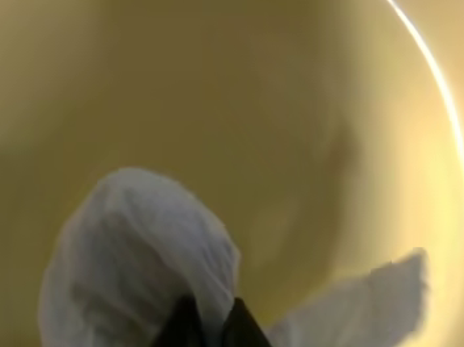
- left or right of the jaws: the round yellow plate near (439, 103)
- Right.
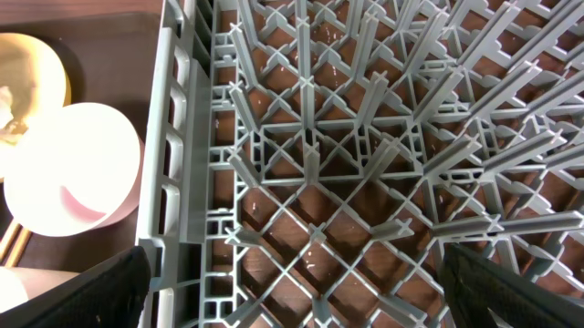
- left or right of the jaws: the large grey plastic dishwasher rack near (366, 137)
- Right.
